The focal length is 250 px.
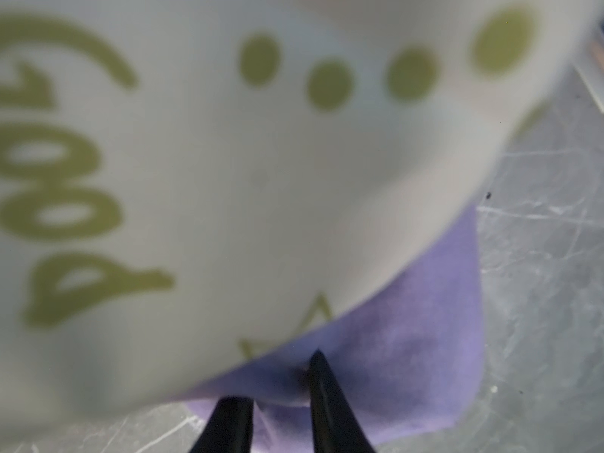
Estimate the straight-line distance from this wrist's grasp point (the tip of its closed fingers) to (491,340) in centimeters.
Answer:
9.8

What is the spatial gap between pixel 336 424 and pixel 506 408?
4.45 inches

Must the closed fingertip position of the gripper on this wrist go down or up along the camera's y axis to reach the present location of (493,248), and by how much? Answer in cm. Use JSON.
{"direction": "up", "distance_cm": 3.9}

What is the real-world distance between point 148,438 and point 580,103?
9.52 inches

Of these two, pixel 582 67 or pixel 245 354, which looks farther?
pixel 582 67

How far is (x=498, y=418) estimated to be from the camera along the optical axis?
12.9 cm

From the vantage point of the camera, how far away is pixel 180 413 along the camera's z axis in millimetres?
124

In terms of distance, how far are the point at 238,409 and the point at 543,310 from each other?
136mm

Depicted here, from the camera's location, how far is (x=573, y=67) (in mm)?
110

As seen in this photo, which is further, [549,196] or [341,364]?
[549,196]

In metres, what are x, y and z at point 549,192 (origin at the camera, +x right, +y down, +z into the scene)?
(0.104, -0.014, 0.116)

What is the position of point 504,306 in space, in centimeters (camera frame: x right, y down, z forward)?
(9.0, 3.3, 12.2)

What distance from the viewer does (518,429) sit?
0.13 meters

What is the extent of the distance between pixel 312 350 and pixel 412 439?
8.4cm

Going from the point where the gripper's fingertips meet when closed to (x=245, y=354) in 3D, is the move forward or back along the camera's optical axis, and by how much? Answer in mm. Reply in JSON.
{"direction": "back", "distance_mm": 19}

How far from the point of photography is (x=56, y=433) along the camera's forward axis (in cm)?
12.4

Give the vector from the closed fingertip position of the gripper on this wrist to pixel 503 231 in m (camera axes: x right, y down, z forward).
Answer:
(0.095, -0.046, 0.022)

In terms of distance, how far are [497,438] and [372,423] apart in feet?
0.27

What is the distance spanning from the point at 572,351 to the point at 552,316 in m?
0.02

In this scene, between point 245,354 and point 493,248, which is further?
point 493,248

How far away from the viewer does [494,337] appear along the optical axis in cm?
12.4

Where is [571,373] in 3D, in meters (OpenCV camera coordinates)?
(0.121, 0.062, 0.127)

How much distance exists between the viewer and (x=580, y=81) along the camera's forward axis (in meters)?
0.11

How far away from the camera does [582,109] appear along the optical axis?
0.367 feet

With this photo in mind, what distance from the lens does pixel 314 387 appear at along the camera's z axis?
79 millimetres
